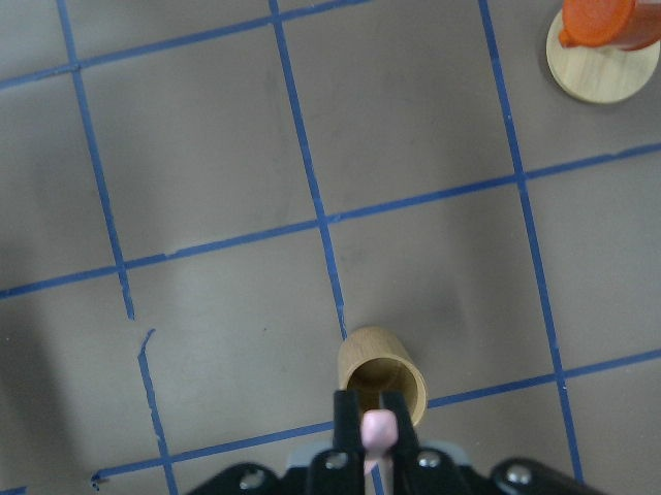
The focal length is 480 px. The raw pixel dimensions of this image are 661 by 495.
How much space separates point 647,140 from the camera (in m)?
0.555

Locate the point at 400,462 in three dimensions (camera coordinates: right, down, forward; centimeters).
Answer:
(1.7, 5.4, 11.9)

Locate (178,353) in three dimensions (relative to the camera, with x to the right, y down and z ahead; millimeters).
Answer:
(-184, 126, 574)

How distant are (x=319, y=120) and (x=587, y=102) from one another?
0.310 meters

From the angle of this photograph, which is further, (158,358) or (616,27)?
(158,358)

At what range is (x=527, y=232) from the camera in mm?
562

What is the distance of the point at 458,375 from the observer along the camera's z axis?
570 mm

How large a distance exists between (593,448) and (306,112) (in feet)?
1.720

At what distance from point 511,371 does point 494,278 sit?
0.370 ft

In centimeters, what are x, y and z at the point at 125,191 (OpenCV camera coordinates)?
(-24.4, -6.6, 56.5)

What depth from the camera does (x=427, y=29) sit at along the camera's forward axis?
1.812 feet

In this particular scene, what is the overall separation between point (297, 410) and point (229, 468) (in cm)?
48.8

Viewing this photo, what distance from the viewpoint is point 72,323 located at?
22.57 inches

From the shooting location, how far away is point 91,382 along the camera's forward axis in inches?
22.70

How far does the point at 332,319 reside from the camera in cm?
56.9

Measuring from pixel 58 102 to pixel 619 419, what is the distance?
0.762m

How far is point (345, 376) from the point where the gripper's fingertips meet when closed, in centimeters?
29.3

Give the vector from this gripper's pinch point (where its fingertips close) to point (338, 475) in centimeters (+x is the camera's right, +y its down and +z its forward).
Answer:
(-1.1, -0.7, -5.3)

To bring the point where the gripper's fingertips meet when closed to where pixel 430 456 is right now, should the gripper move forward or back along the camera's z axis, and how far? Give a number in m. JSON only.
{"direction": "back", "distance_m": 0.047}

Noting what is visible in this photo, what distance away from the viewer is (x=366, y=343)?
49.1cm

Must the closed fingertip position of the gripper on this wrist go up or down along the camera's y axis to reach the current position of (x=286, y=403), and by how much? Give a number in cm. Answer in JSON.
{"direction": "down", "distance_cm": 12.9}

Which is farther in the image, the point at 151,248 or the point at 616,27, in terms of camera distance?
the point at 151,248

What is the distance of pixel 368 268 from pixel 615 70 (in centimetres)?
35.9

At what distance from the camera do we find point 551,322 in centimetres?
56.6

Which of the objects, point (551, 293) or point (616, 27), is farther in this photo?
point (551, 293)
